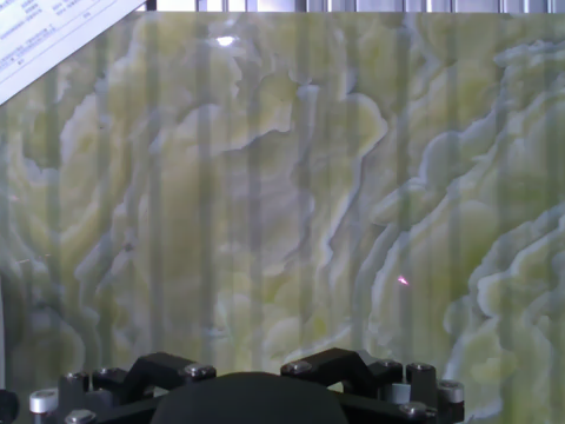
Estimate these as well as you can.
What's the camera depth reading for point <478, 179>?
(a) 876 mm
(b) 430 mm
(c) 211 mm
b
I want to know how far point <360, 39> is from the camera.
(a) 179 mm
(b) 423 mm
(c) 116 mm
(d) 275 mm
b
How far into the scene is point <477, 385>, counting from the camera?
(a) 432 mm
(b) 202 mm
a
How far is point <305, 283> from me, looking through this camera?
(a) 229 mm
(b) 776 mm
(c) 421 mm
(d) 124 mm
c
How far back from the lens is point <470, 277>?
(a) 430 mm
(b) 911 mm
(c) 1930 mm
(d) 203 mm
a
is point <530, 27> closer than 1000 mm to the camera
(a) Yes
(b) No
a
